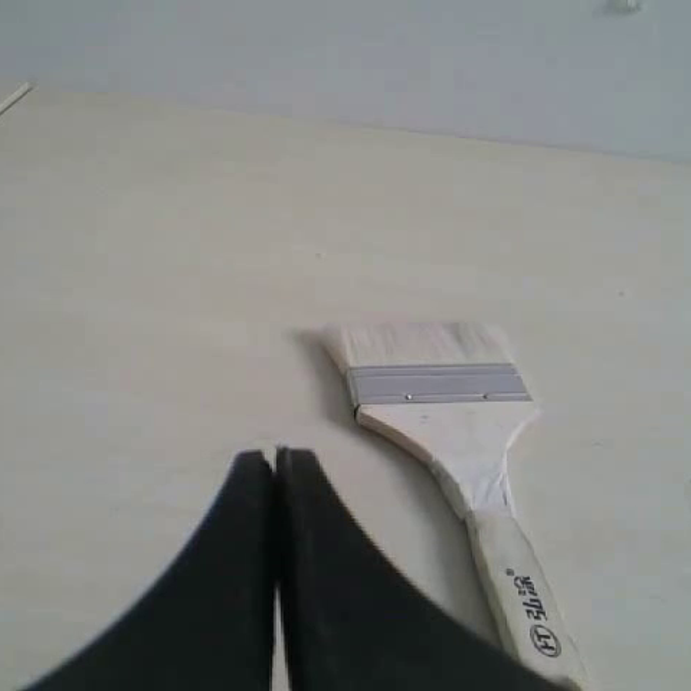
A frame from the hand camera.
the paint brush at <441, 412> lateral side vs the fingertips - Right
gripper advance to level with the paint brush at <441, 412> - 23.2 cm
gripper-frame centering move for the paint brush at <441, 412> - Right 9.0 cm / down 10.8 cm
